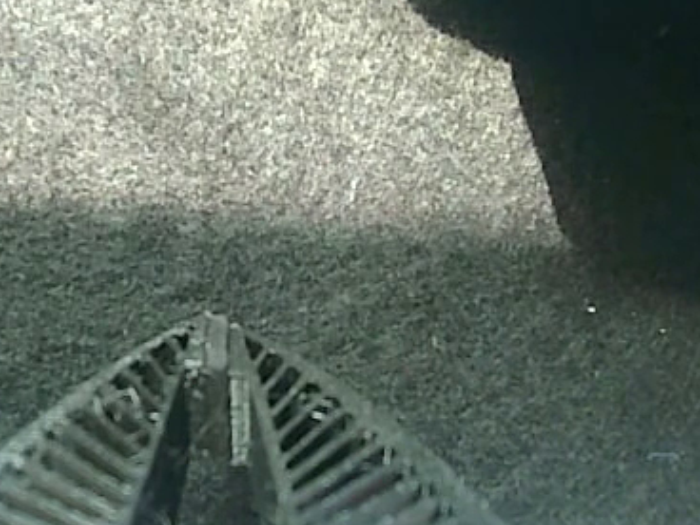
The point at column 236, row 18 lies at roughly 145 millimeters from the camera.
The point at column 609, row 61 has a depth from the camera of 152 millimeters.
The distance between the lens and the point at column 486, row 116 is 149 millimeters.
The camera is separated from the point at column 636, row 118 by 152 millimeters.
